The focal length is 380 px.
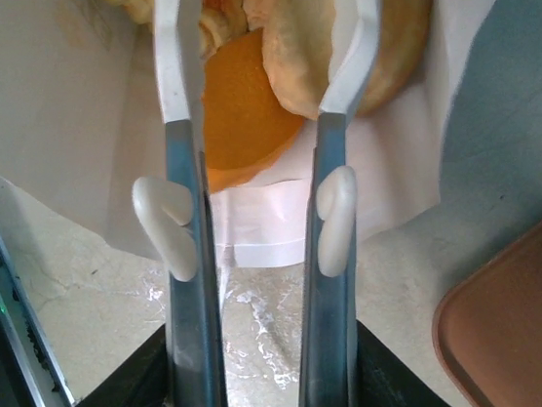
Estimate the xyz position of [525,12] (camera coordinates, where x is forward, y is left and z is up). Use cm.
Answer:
(25.4, -16.5, 12.4)

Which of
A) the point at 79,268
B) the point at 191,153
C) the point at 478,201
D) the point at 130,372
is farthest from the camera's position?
the point at 79,268

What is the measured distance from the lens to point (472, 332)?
0.721 feet

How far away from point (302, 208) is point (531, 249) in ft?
0.440

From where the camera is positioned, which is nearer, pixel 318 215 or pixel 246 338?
pixel 318 215

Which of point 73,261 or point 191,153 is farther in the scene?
point 73,261

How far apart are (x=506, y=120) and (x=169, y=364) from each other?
0.821 feet

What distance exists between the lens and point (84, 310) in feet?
0.904

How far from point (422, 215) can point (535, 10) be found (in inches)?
5.99

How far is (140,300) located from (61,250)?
80 millimetres

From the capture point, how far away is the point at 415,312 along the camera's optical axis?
0.230 metres

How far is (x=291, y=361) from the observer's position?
0.784ft

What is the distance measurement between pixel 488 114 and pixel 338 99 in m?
0.199

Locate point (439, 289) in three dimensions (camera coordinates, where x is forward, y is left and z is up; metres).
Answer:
(0.230, -0.100, -0.051)

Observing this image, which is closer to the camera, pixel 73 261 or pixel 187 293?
pixel 187 293

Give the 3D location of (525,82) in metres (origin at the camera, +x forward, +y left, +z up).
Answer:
(0.245, -0.160, 0.076)

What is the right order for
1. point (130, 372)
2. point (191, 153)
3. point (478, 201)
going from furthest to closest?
1. point (478, 201)
2. point (191, 153)
3. point (130, 372)

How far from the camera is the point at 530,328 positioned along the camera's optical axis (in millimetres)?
214

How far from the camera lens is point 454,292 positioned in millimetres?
222

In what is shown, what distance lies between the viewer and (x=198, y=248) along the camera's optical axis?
0.262 ft

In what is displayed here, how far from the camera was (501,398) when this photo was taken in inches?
8.30

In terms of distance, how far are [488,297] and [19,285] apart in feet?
1.093

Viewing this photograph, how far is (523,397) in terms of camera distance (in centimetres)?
20.9
